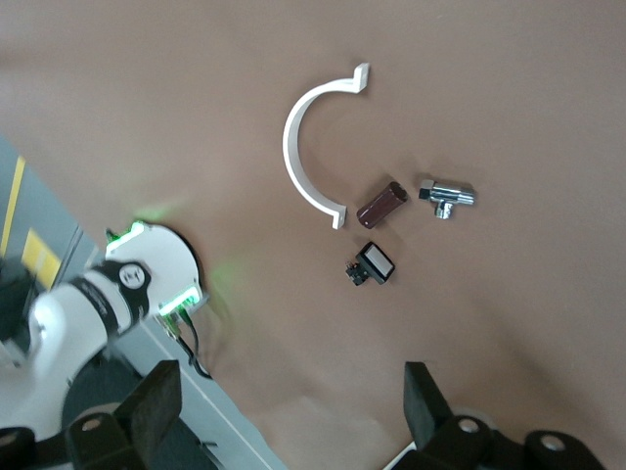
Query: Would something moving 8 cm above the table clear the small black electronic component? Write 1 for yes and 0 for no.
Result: 1
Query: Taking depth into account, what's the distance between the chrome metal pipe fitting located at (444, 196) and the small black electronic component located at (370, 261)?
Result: ~12.7 cm
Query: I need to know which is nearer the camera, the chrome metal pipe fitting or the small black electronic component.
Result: the chrome metal pipe fitting
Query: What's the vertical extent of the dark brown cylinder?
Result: ~2.4 cm
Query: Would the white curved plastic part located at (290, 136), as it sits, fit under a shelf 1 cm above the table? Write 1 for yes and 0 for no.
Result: 0
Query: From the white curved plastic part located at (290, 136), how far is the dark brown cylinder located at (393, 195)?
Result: ~14.9 cm
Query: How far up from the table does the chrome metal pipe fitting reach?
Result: ~1.7 cm
